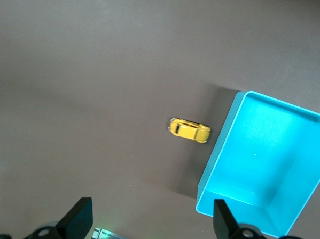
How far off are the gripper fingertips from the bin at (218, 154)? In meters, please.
Approx. 0.312 m

